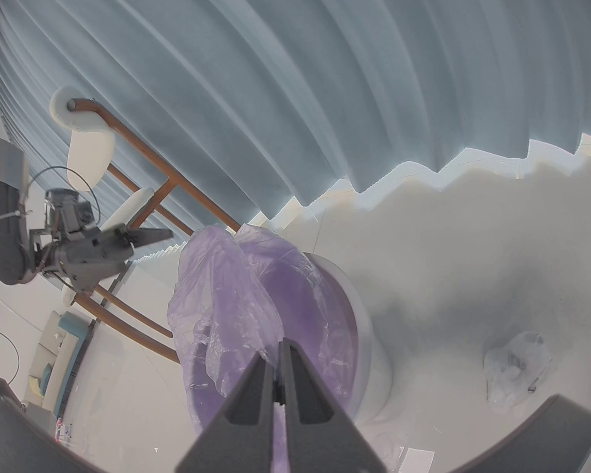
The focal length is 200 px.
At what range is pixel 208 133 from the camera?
557 mm

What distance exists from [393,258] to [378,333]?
0.17m

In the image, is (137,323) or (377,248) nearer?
(377,248)

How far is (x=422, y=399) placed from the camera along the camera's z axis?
0.722 ft

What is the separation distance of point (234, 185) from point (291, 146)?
341 mm

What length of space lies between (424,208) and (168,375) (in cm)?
100.9

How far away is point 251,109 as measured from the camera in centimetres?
46.6

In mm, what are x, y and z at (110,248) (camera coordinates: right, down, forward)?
(-224, 12, 184)

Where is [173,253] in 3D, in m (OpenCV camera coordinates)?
(-0.995, 0.136, 1.459)

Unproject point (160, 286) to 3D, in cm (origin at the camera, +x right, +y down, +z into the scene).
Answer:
(-94.4, 34.4, 120.0)

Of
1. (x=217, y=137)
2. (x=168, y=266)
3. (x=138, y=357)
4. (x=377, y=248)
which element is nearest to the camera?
(x=377, y=248)

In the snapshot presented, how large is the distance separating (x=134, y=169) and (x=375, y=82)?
0.98m

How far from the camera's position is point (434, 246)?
1.226ft

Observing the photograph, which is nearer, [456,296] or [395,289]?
[456,296]

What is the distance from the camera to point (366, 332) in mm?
128

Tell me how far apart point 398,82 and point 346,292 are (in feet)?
1.54

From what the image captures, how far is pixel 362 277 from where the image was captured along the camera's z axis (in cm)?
43.6

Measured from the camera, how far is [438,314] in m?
0.29

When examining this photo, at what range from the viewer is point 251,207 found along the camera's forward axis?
86.8 centimetres

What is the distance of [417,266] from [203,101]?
2.334ft

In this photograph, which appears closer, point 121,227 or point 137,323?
point 121,227

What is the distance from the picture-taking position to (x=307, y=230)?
0.66 m

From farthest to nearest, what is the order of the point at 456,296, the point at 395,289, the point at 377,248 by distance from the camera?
the point at 377,248 → the point at 395,289 → the point at 456,296
